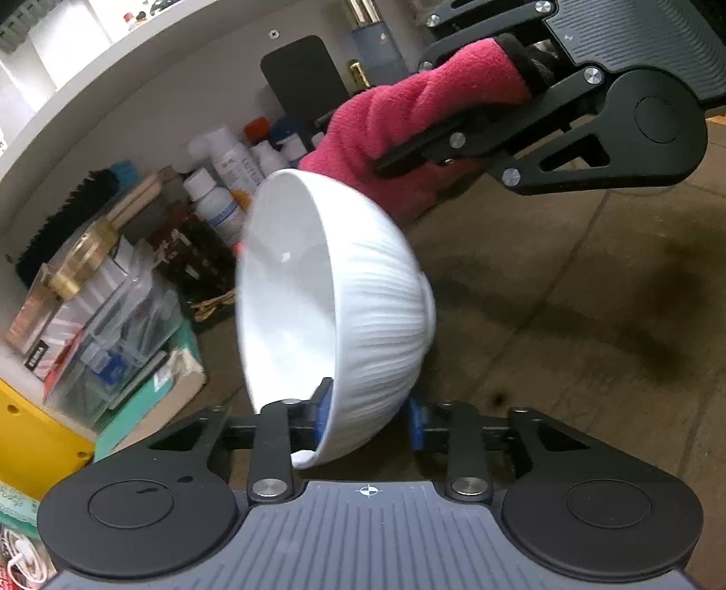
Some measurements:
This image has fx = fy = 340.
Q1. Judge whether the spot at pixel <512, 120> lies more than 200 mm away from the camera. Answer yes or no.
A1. No.

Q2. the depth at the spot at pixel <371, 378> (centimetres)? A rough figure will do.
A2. Its depth is about 10 cm.

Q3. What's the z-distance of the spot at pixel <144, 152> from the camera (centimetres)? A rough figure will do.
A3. The camera is 30 cm from the spot at pixel <144, 152>.

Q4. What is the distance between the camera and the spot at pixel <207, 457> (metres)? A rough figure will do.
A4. Roughly 0.07 m from the viewpoint.

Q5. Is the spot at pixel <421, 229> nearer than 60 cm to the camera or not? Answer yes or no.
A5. Yes.

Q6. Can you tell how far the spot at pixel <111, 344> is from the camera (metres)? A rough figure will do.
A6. Around 0.21 m.

